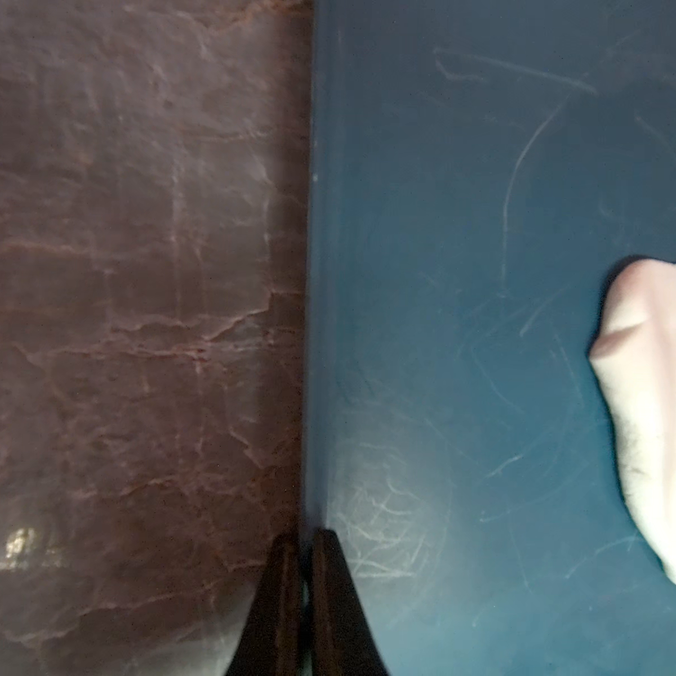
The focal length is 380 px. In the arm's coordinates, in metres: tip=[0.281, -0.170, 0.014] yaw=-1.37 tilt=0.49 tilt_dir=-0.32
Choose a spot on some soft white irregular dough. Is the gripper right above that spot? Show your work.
Soft white irregular dough: at (660, 297)
Spot straight below the gripper: (303, 546)
Gap right in the image ≈ 0.104 m
Gap up in the image ≈ 0.060 m
Image right, in the arm's axes = (cos(yaw), sin(yaw)) = (cos(-1.37), sin(-1.37)) = (0.199, -0.980)
Image up, in the arm's axes = (-sin(yaw), cos(yaw)) = (0.980, 0.199)
Move = gap right × image right + gap up × image up = 0.104 × (0.199, -0.980) + 0.060 × (0.980, 0.199) = (0.079, -0.090) m
Target = tip + move = (0.281, -0.170) + (0.079, -0.090) = (0.360, -0.260) m
Length of the move = √(0.079² + (-0.090)²) = 0.120 m
Lined up (within 0.02 m)? 0.120 ≥ 0.02, so no
